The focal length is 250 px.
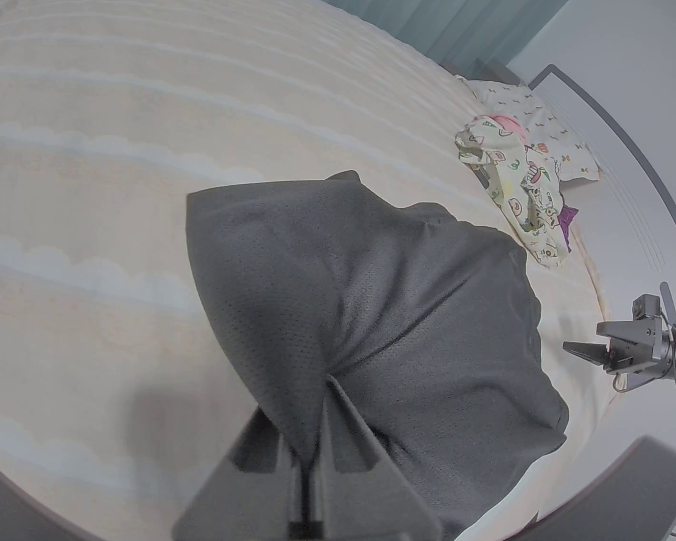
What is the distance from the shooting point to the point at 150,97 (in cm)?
11.7

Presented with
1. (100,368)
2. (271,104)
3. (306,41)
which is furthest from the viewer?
(306,41)

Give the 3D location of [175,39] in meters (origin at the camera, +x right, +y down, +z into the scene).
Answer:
(-0.161, -0.239, 0.153)

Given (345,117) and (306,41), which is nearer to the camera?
(345,117)

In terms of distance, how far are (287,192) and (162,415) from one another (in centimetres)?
12.5

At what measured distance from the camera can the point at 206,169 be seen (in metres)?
0.12

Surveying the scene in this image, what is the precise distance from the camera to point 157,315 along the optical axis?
85mm

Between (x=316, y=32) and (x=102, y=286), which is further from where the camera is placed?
(x=316, y=32)

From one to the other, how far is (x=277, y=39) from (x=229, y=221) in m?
0.32

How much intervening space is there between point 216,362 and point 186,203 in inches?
3.15

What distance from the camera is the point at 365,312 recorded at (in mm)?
136

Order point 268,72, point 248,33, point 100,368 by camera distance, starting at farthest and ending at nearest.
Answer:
point 248,33
point 268,72
point 100,368

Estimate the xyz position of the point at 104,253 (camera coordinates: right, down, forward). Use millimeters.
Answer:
(-102, -5, 79)

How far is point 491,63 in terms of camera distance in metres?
1.13

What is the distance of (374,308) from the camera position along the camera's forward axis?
5.52 inches

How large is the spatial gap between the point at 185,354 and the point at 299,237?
3.09 inches

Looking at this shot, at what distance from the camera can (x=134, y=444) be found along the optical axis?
0.06m

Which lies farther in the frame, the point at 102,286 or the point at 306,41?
the point at 306,41

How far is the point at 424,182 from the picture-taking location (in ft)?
0.79

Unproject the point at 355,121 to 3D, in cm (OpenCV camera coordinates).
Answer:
(2.1, -15.0, 22.6)

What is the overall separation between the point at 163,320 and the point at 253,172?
0.10 meters

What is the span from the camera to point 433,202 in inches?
9.15
